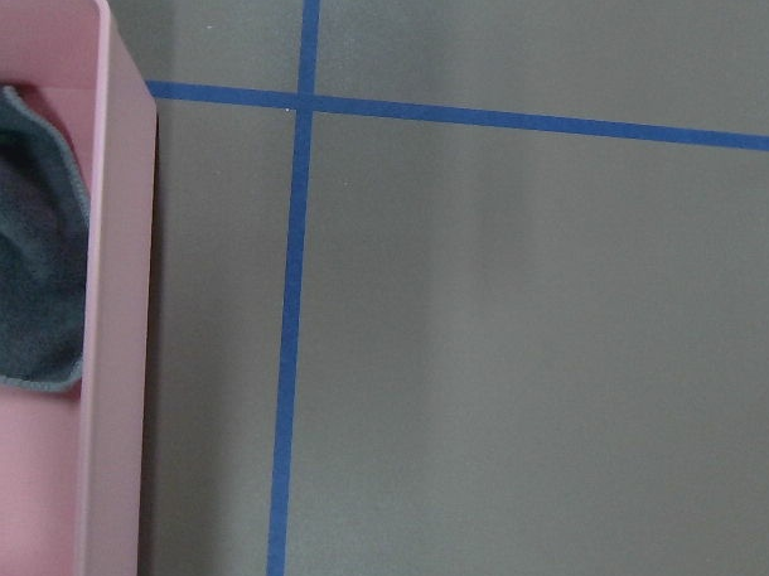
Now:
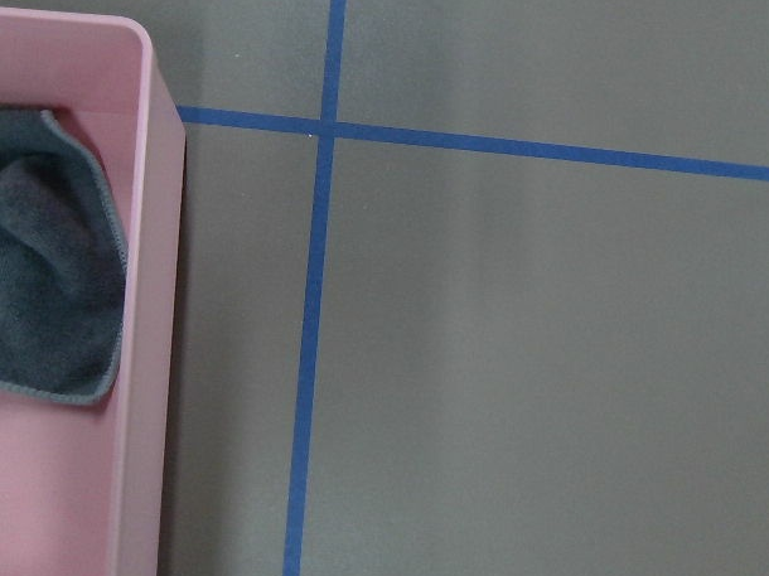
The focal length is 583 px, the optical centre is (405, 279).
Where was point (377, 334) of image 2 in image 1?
[361, 315]
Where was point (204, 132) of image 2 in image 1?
[176, 108]
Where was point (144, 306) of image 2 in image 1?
[110, 287]
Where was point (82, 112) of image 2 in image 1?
[48, 89]
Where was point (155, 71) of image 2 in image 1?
[115, 39]
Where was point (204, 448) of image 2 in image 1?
[184, 434]
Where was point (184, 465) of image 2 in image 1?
[163, 453]
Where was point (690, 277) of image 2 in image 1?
[684, 252]
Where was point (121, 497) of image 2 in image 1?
[88, 485]
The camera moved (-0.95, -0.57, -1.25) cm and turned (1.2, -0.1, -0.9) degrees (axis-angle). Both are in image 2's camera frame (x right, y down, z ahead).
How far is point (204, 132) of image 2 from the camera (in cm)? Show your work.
In image 1: (176, 108)
Lens distortion: small
With the camera's turn undone = (176, 108) rotated by (-1.2, 0.1, 0.9) degrees = (181, 118)
Disparity in x = 181 − 204 = -23 px
Pixels from centre = 181 − 405 = -224 px
Depth = (focal length × move right − pixels from centre × move ahead) ÷ disparity = (583 × (-0.95) − (-224) × (-1.25)) ÷ (-23) = (-553.85 − 280) ÷ (-23) = -833.85 ÷ (-23) = 36.3 cm
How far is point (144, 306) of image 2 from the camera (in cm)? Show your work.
In image 1: (110, 287)
Lens distortion: small
With the camera's turn undone = (110, 287) rotated by (-1.2, 0.1, 0.9) degrees = (111, 295)
Disparity in x = 111 − 144 = -33 px
Pixels from centre = 111 − 405 = -294 px
Depth = (focal length × move right − pixels from centre × move ahead) ÷ disparity = (583 × (-0.95) − (-294) × (-1.25)) ÷ (-33) = (-553.85 − 367.5) ÷ (-33) = -921.35 ÷ (-33) = 27.9 cm
